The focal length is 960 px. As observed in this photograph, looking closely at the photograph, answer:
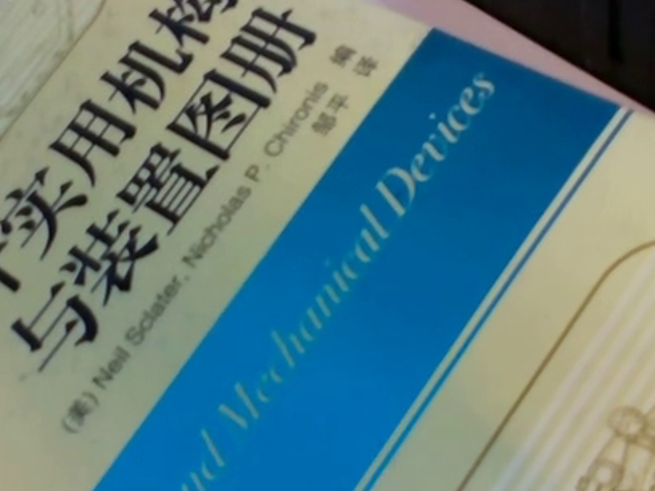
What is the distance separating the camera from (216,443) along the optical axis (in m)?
0.179

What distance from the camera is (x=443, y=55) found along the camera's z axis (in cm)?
20.5

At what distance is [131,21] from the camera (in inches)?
9.07

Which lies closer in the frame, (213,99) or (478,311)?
(478,311)

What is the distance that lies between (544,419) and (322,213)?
6.0 centimetres

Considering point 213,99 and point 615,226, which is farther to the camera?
point 213,99

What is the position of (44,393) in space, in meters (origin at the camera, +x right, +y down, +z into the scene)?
(-0.058, 0.030, 0.193)

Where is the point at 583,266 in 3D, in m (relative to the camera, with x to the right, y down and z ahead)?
(0.046, 0.004, 0.177)

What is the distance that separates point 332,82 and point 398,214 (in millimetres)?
36

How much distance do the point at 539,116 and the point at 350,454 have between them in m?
0.076

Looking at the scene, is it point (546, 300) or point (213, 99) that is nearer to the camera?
point (546, 300)

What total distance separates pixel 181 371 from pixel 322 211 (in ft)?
0.140

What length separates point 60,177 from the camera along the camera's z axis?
0.709ft

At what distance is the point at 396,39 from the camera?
0.209 metres

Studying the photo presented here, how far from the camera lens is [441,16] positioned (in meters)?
0.299

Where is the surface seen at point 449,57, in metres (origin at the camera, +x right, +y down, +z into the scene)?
(0.025, -0.039, 0.204)

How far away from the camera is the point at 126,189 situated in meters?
0.210

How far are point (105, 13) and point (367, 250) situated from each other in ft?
0.308

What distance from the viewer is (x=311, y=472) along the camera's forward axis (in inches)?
6.79

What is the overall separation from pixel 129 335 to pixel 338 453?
51 millimetres

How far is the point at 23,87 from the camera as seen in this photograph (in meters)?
0.230
